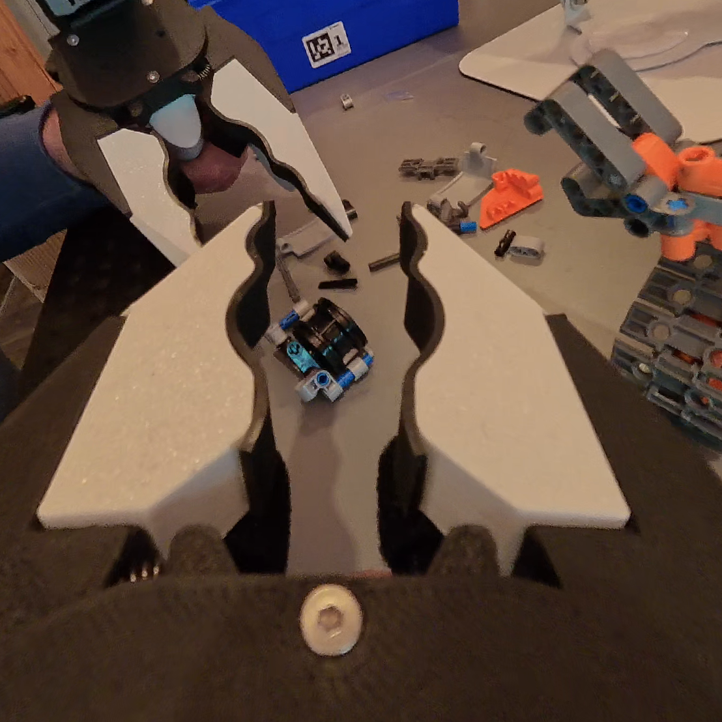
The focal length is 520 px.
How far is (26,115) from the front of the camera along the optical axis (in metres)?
0.32

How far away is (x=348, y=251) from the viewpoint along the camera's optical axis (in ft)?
0.99

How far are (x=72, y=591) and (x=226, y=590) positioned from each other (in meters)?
0.02

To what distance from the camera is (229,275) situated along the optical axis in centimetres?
9.9

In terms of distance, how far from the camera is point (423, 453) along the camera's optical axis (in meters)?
0.07

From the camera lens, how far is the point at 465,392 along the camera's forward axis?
8.1 centimetres

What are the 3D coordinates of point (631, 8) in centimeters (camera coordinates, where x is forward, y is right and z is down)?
(37.1, 21.2, -27.7)

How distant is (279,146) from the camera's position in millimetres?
226

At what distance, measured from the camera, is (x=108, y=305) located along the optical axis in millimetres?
301

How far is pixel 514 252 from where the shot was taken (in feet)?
0.86

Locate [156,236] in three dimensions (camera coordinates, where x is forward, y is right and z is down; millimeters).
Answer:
(221, -90, -57)

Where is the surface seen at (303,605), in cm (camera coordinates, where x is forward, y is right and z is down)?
(5.6, -0.6, 2.2)

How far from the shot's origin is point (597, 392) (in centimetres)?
8.2
